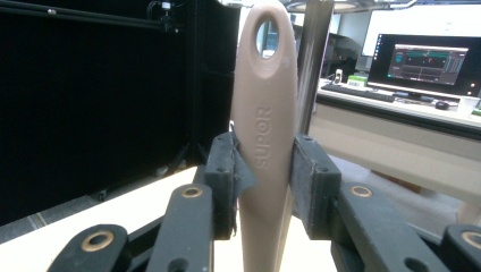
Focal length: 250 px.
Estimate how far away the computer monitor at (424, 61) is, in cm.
150.0
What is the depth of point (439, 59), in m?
1.467
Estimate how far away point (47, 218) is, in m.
1.317
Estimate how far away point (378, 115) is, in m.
1.347
